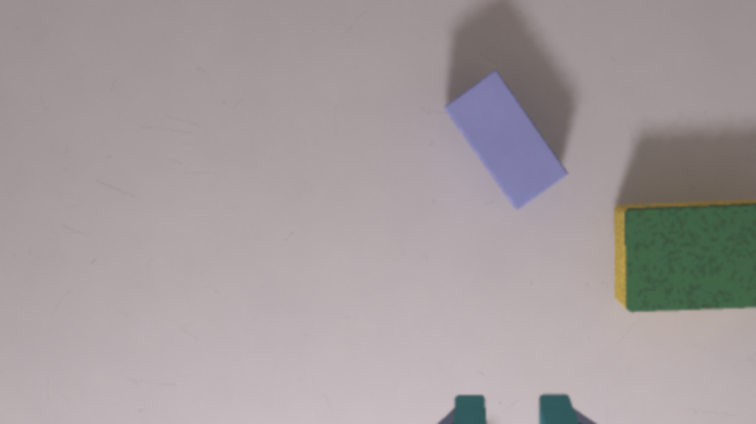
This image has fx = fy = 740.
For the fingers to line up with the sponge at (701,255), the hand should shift 0.130 m to the right.
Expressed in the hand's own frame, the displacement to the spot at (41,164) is 0.284 m to the left, 0.036 m up and 0.312 m forward.
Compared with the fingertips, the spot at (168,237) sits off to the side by 0.204 m to the left.
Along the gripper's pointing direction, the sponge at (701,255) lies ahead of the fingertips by 0.274 m.
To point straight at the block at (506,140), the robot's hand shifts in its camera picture up.
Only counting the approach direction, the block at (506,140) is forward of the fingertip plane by 0.277 m.
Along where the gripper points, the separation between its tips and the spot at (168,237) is 0.310 m.
